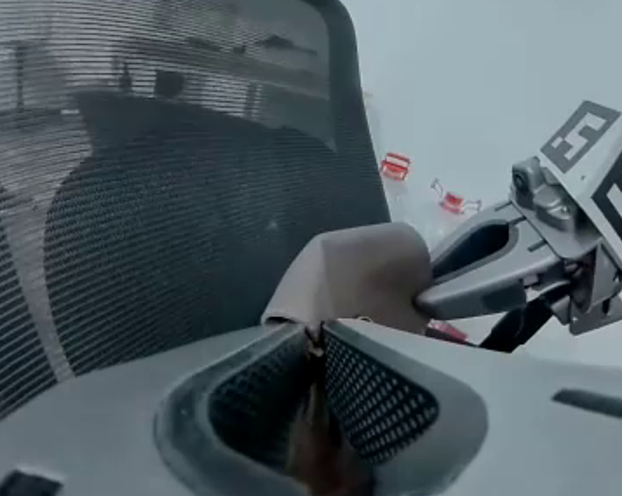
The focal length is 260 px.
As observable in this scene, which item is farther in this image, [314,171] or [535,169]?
[314,171]

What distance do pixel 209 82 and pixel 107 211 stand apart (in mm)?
141

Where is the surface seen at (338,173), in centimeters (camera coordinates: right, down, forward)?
(3.4, -9.0, 30.6)

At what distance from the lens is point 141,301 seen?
145mm

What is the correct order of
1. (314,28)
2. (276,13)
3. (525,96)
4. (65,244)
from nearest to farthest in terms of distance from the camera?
(65,244) < (276,13) < (314,28) < (525,96)

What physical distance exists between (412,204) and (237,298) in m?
0.86

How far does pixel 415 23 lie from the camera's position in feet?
2.65

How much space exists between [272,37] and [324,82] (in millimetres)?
96

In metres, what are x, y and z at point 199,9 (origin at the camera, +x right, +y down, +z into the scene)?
(-0.109, -0.225, 0.175)

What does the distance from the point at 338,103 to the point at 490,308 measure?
30.6 centimetres

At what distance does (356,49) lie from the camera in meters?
0.34

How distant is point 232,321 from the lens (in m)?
0.20

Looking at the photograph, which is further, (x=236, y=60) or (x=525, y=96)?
(x=525, y=96)

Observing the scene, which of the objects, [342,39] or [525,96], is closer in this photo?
[342,39]

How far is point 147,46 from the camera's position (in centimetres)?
14.2

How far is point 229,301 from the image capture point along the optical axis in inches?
7.69

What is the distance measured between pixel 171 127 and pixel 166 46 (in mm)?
77

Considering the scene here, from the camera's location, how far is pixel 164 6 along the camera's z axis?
147 mm

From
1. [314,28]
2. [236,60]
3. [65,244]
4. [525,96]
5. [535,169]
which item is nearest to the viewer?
[65,244]

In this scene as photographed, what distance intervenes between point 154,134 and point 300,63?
0.23 metres

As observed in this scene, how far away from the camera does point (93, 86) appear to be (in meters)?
0.12

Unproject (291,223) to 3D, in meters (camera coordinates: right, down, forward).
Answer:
(-0.018, -0.023, 0.247)

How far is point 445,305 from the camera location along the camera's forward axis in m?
0.17
